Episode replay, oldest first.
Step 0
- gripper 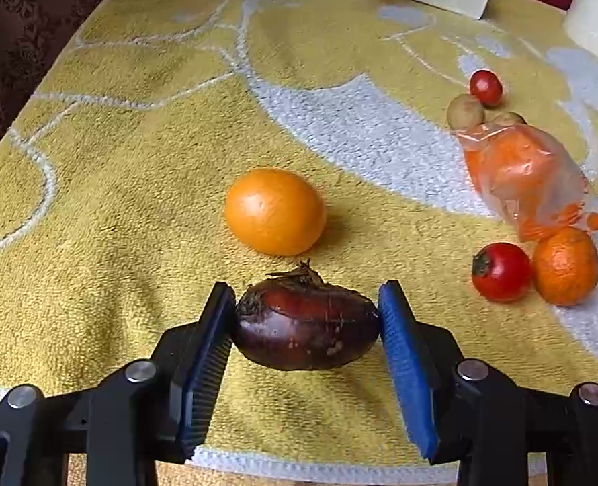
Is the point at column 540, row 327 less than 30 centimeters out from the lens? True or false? true
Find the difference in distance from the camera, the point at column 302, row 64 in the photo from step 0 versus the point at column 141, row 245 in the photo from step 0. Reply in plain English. 11 centimeters more distance.
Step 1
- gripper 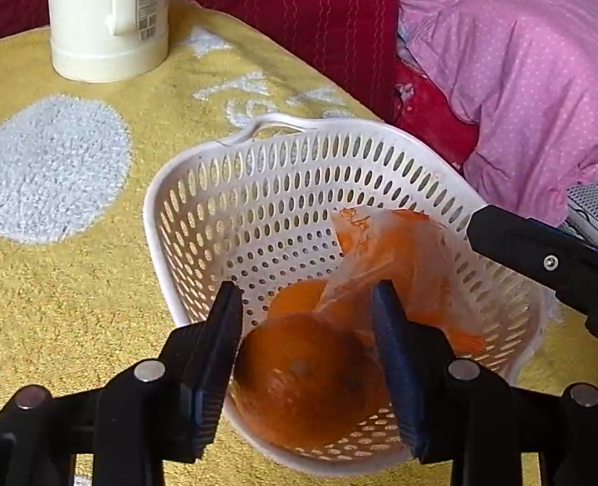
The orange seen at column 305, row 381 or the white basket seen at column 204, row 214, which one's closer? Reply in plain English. It's the orange.
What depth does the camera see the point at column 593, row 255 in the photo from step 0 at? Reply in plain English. 17 centimeters or so.
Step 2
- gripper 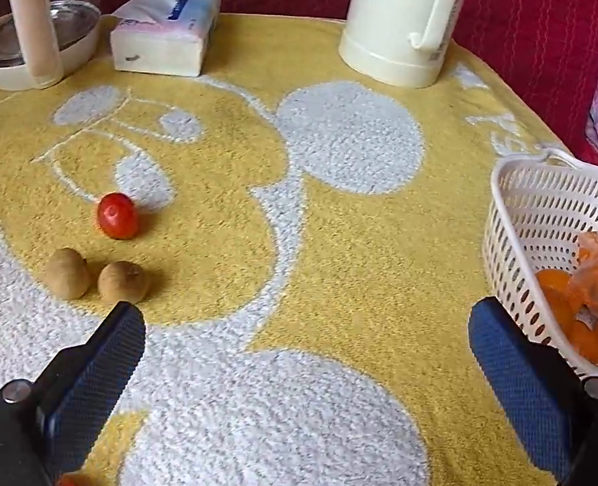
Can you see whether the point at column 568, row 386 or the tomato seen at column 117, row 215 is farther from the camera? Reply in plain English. The more distant is the tomato seen at column 117, row 215.
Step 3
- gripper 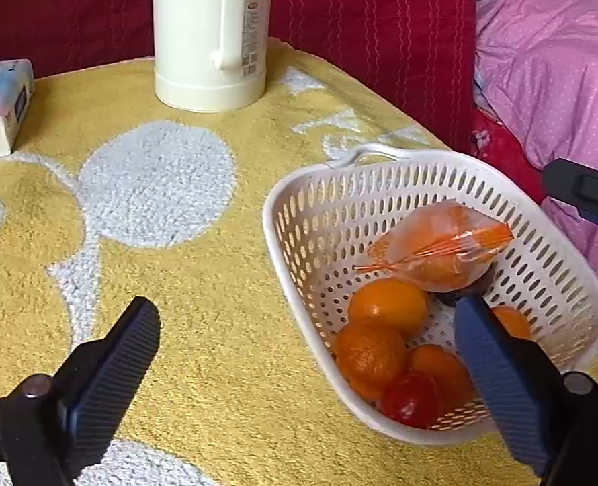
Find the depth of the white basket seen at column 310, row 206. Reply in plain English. Somewhere near 24 centimeters.
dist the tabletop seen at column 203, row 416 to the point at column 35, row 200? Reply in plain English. Best guess: 21 centimeters.
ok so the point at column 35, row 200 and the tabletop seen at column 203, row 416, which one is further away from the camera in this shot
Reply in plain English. The point at column 35, row 200, it's more distant.
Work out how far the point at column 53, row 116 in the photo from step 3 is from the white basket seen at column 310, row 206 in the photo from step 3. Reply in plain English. ~32 centimeters
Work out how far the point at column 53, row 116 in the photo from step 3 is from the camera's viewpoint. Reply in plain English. 37 centimeters or so.
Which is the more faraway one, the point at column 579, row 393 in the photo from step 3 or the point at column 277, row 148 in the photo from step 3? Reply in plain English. Farther: the point at column 277, row 148 in the photo from step 3
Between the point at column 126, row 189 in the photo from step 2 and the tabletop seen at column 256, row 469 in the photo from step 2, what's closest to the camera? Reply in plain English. Looks like the tabletop seen at column 256, row 469 in the photo from step 2.
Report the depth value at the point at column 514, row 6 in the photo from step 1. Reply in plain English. 89 centimeters or so.
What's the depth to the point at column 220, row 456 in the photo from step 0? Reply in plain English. 13 centimeters or so.
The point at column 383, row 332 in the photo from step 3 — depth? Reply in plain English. About 19 centimeters from the camera.
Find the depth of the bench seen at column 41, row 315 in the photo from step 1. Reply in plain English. 20 centimeters.
